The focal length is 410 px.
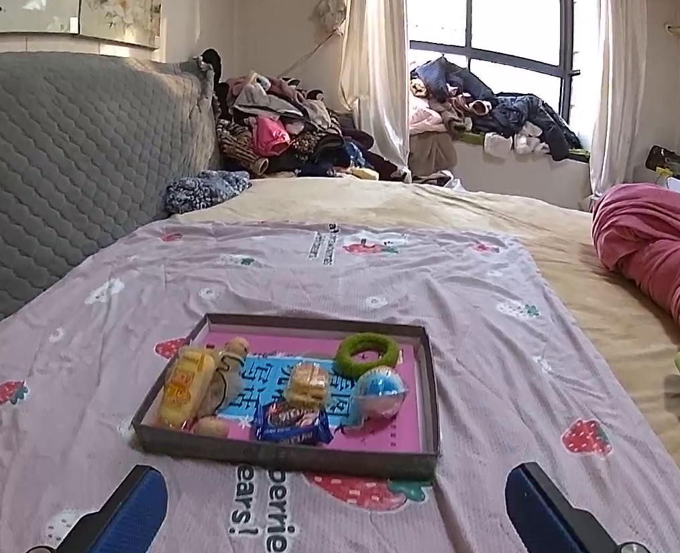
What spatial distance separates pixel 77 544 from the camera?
60 mm

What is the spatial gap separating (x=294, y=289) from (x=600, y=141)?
279.1 cm

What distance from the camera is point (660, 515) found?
0.254 m

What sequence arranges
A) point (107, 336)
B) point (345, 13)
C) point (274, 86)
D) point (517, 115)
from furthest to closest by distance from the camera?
point (517, 115) → point (345, 13) → point (274, 86) → point (107, 336)

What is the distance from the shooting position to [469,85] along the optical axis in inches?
112.16

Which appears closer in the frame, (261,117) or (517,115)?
(261,117)

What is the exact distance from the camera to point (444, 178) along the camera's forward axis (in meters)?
2.448

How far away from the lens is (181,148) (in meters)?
1.421

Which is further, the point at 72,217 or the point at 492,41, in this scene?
the point at 492,41

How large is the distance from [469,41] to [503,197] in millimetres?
2255

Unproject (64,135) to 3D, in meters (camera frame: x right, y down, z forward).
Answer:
(-0.692, -0.395, 0.840)

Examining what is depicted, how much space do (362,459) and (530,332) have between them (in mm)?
366

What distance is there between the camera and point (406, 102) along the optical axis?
2499 mm

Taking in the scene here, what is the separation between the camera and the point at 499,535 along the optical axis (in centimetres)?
26.6

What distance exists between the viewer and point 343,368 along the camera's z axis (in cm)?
48.3

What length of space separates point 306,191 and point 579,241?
96.0 cm

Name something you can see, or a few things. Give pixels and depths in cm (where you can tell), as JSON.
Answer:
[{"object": "green ring", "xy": [367, 354]}, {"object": "blue wrapped biscuit", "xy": [292, 420], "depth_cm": 37.5}, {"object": "small sandwich-cracker pack", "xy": [307, 382], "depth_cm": 39.1}, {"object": "blue-and-white ball", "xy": [377, 391], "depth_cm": 38.1}, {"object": "yellow snack packet", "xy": [184, 385], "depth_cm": 38.7}]

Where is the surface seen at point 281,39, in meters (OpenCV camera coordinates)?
(-0.383, -1.642, 2.467)
